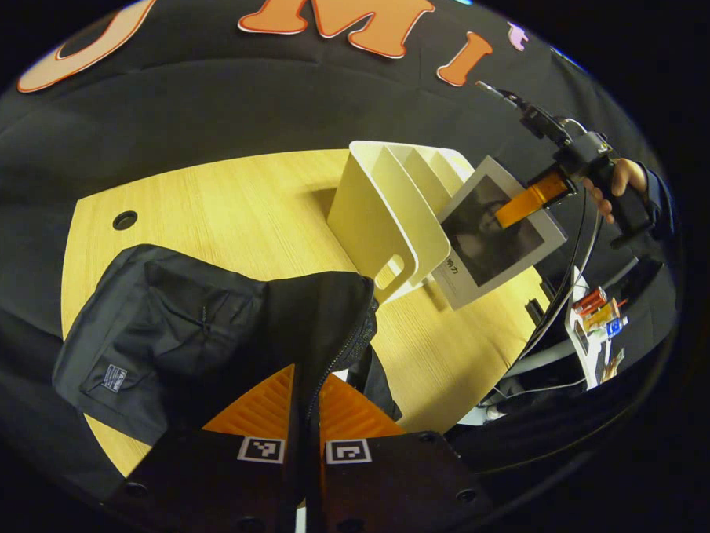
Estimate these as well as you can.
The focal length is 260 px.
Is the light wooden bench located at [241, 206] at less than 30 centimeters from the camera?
No

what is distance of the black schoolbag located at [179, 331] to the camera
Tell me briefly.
About 26.9 centimeters from the camera.

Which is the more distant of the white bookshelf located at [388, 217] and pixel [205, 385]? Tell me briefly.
The white bookshelf located at [388, 217] is further.

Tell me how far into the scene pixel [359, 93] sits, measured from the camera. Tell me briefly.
It's 48.1 centimeters away.

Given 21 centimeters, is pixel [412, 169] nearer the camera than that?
No

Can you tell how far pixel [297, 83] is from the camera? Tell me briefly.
Estimated at 38.5 centimeters.

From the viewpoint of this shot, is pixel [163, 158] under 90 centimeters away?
Yes

